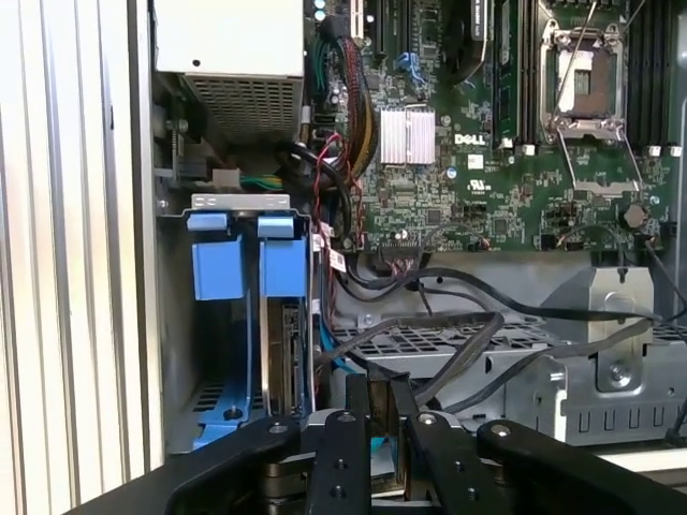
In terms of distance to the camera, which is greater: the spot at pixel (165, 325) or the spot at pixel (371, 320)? the spot at pixel (371, 320)
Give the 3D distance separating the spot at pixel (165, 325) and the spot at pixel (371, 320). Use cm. 18.6 centimeters
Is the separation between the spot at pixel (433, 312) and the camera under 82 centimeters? yes
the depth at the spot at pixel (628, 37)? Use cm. 35.8 centimeters
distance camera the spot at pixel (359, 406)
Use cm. 11.6 centimeters
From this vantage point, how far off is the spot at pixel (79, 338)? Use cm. 33.9 centimeters
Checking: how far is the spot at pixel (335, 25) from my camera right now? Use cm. 26.3 centimeters
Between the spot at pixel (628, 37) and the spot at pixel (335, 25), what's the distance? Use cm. 26.9 centimeters
